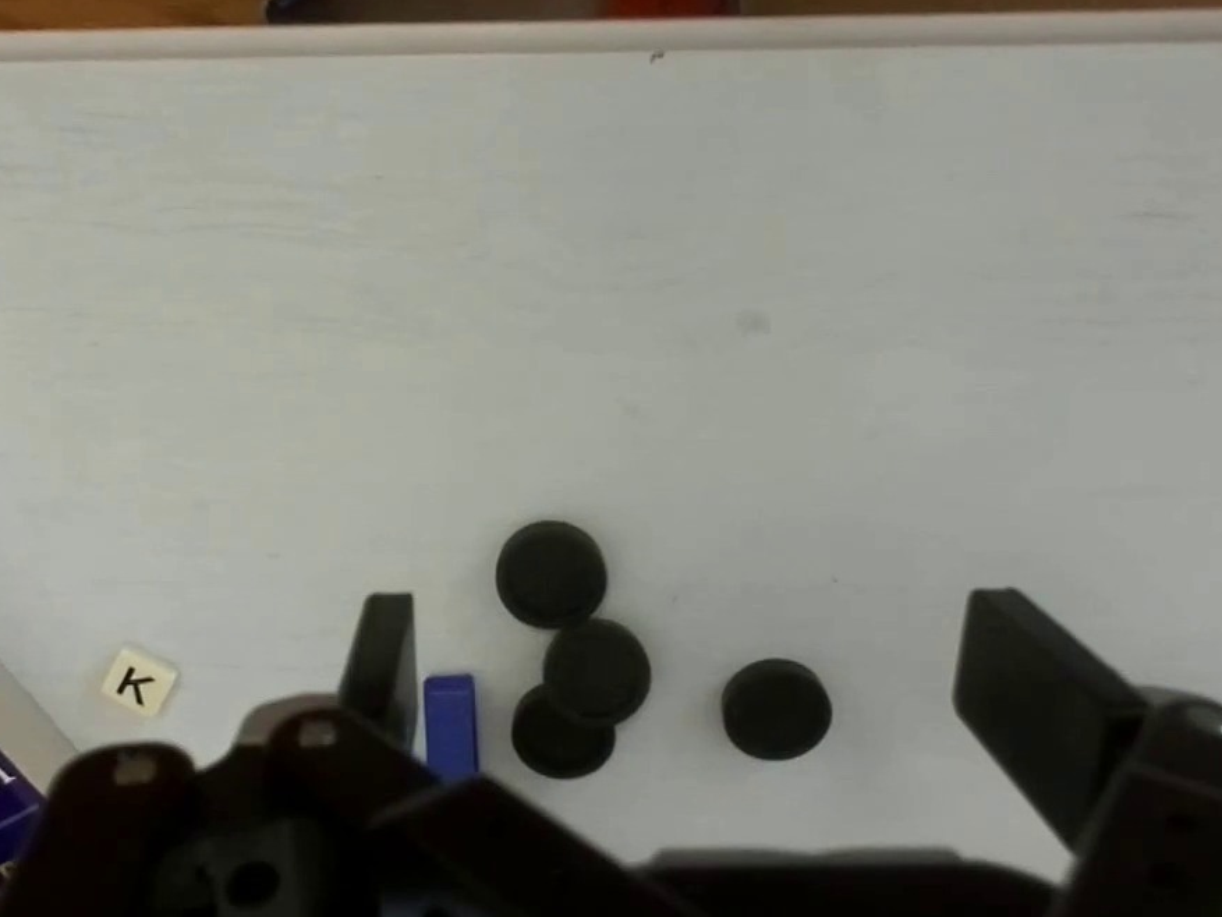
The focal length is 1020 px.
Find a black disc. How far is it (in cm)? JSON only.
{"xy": [778, 700], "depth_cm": 29.3}
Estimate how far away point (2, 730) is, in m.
0.301
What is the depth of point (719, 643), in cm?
29.9
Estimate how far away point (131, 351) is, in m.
0.278
